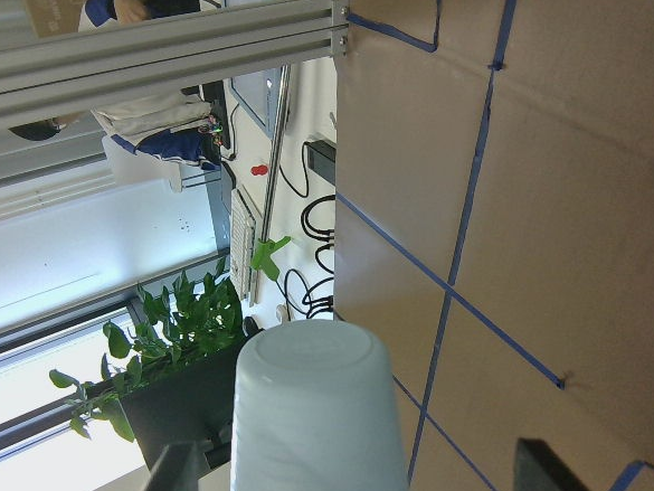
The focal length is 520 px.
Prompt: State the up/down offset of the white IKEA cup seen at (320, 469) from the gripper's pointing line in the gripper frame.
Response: 0.015 m down

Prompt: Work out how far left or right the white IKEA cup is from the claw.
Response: 0.010 m to the left

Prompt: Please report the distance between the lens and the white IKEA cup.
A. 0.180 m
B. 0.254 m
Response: A.

